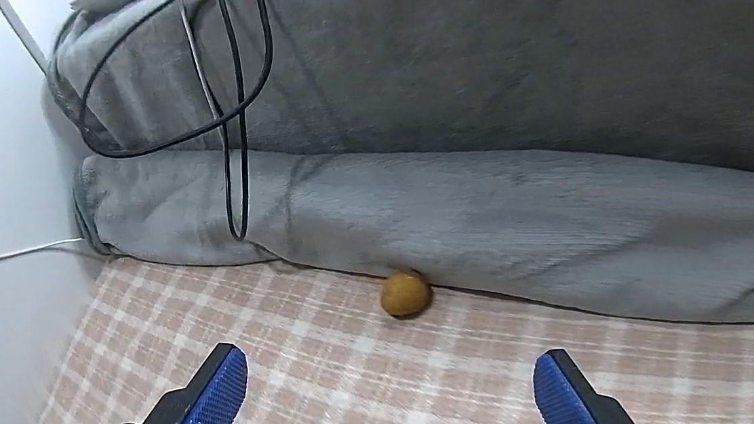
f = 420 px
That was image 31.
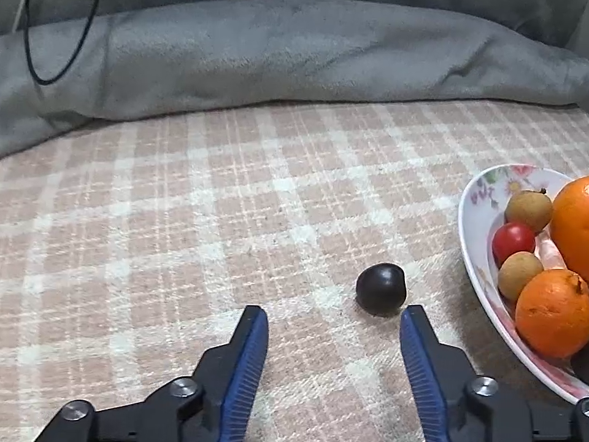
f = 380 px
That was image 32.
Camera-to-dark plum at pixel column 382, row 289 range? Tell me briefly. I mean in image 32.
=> Close to 16.8 cm.
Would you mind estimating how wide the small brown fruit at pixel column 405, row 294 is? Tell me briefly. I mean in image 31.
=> About 3.3 cm.
